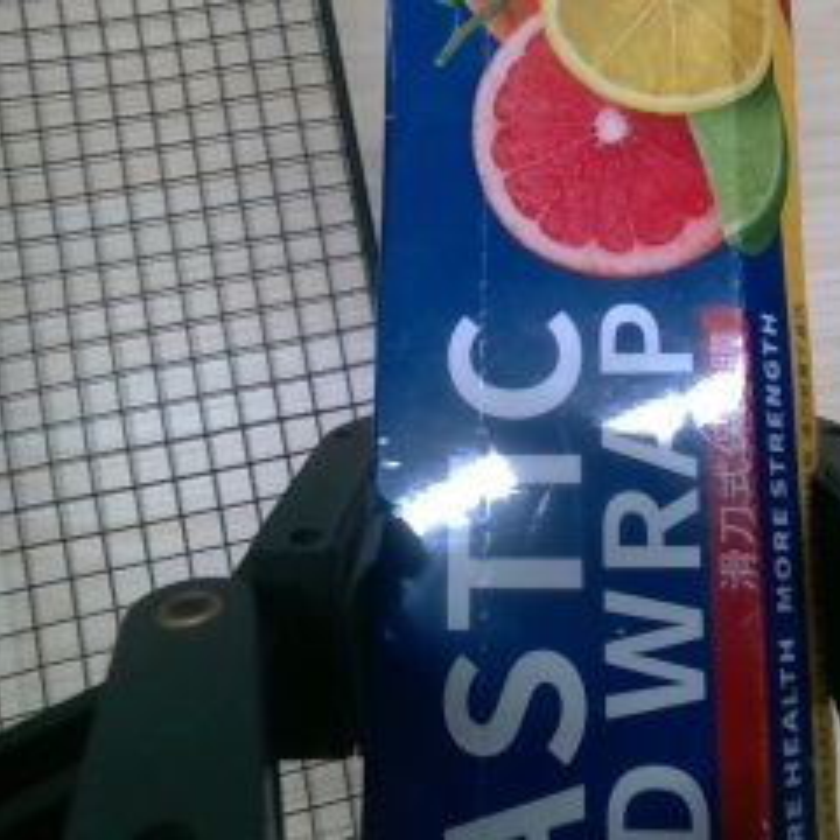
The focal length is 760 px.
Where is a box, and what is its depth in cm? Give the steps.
Location: (600, 691)
Endpoints: (379, 420), (813, 420)
Apparent size = 813 - 379 = 434 px
Physical size: about 4.8 cm
Depth = focal length * physical size / apparent size = 760 * 4.8 / 434 = 8.4 cm
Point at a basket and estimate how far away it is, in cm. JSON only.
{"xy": [71, 225], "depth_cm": 26.3}
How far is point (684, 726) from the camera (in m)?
0.077
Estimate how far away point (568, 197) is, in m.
0.088
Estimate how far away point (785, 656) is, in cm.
7.9
